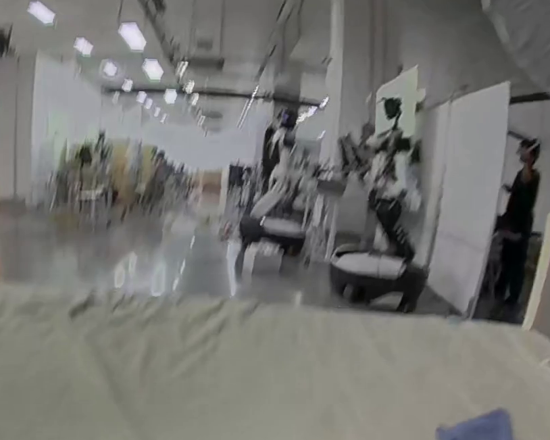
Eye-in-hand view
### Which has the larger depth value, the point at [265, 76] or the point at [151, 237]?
the point at [265, 76]

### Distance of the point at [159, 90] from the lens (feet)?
around 23.2 ft

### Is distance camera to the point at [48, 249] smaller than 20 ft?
yes

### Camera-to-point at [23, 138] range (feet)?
around 19.0 ft

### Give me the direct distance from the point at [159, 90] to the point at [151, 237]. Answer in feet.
around 12.0 ft

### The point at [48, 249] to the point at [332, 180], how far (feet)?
around 10.3 ft

